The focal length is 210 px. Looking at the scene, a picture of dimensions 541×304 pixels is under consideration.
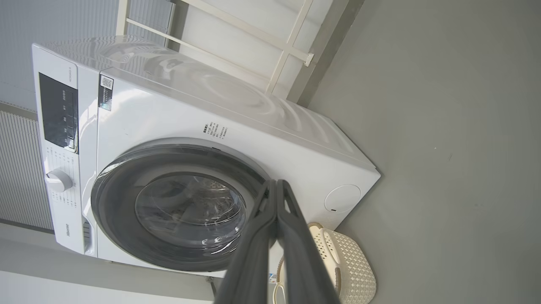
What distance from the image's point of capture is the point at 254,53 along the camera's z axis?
101.1 cm

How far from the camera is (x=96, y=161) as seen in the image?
426mm

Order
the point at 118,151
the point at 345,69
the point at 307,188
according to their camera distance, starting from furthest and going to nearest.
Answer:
the point at 345,69, the point at 307,188, the point at 118,151

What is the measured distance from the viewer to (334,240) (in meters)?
0.483

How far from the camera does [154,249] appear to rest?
569mm

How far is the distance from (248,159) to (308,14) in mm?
914

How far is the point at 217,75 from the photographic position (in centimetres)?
61.8

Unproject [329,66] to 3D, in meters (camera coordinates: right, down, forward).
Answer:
(0.297, -0.408, 1.010)

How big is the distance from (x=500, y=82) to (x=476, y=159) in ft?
0.488

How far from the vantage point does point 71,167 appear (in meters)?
0.430

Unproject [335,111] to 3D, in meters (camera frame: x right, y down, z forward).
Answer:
(0.275, -0.161, 0.854)

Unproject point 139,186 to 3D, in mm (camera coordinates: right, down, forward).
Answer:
(-294, 82, 469)

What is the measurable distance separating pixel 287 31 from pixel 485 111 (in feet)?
2.842

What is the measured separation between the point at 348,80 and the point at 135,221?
2.855 feet

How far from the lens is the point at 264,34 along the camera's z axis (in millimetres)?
943

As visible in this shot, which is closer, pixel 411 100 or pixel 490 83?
pixel 490 83

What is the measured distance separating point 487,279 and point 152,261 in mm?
728

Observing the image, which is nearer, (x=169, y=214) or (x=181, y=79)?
(x=181, y=79)

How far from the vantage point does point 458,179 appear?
380mm

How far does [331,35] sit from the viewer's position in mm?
946

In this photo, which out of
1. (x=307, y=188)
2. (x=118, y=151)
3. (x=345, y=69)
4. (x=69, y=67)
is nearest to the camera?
(x=69, y=67)

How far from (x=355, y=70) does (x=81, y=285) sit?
1.923 metres

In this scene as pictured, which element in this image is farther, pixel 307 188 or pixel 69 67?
pixel 307 188
